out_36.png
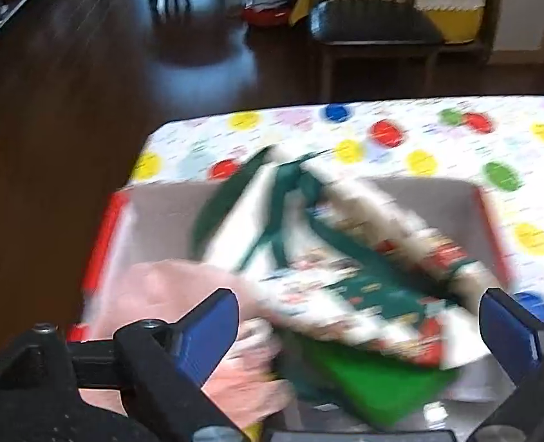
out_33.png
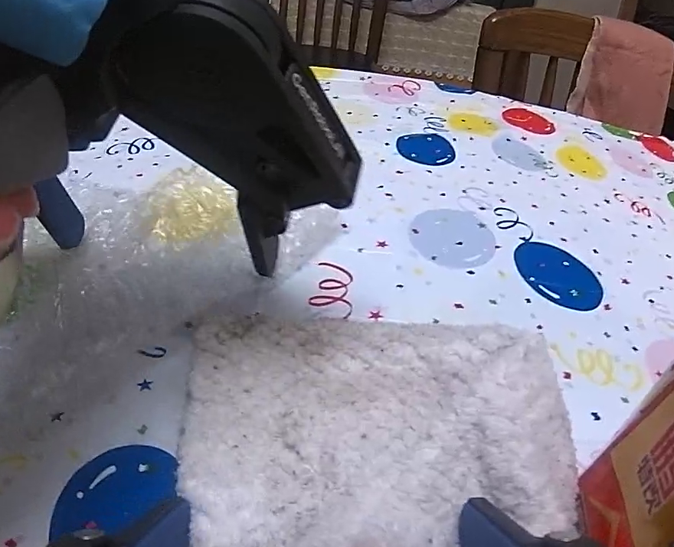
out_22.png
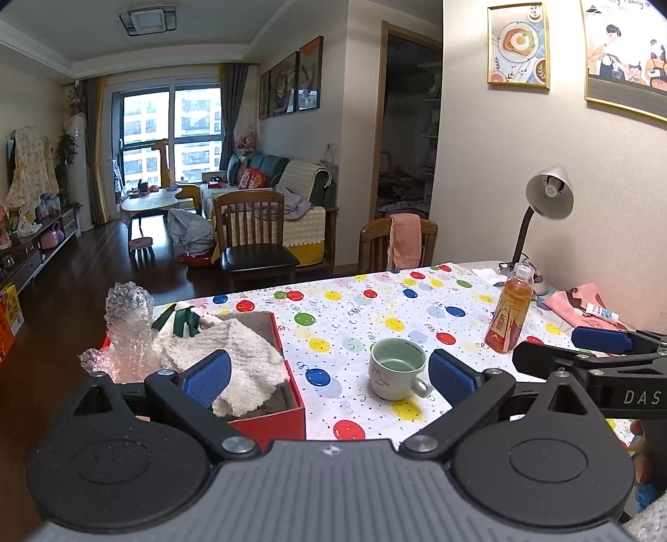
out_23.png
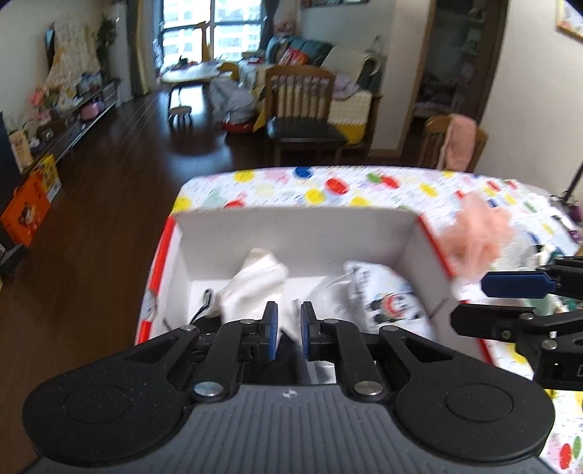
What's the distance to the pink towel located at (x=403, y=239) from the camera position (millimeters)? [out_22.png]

Approximately 1386 millimetres.

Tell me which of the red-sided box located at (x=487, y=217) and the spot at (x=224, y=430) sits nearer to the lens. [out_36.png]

The spot at (x=224, y=430).

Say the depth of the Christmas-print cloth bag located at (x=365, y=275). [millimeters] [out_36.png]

Approximately 290 millimetres.

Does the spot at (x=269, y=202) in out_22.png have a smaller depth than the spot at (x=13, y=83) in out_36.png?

Yes.

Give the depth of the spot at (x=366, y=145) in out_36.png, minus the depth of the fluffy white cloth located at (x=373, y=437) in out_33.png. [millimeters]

373 millimetres.

